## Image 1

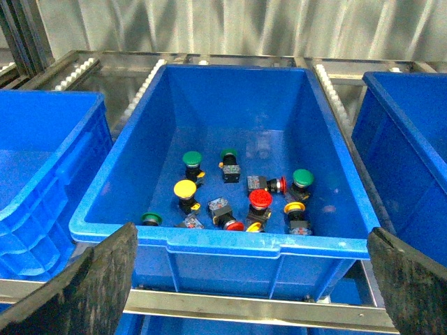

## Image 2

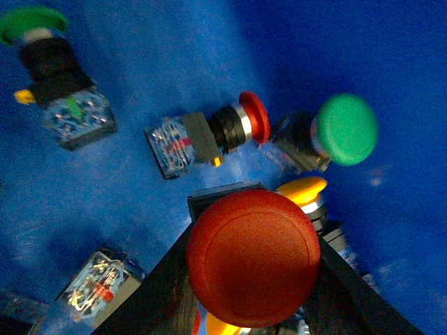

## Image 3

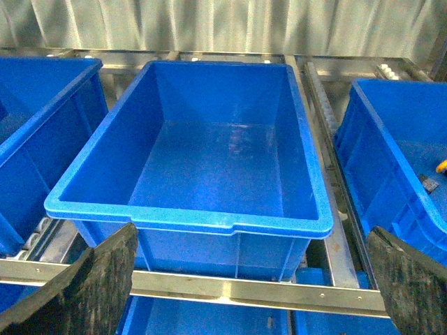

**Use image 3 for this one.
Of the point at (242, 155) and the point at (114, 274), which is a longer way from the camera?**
the point at (242, 155)

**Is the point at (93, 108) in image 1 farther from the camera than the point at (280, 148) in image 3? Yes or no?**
no

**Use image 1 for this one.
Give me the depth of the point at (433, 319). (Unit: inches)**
2.8 inches

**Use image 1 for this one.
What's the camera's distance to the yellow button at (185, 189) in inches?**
20.3 inches

